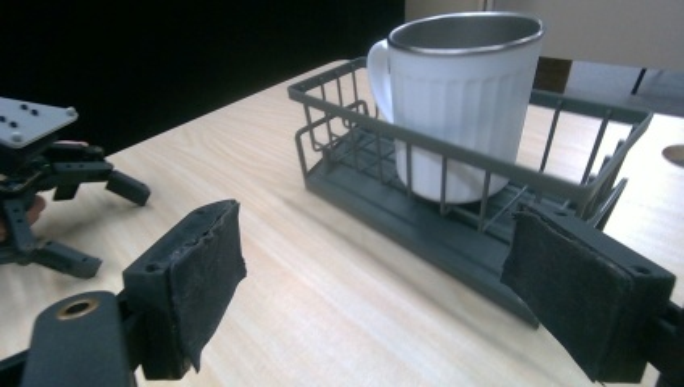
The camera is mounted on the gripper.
The range from the camera to the spot at pixel [62, 86] is 716 mm.
In camera coordinates, the spot at pixel [402, 329] has a depth of 220 mm.
The spot at pixel [99, 116] lies at roughly 790 mm from the camera.
The distance from the camera to the spot at pixel [375, 281] is 253 mm.
The spot at pixel [460, 221] appears at a camera distance of 256 mm.
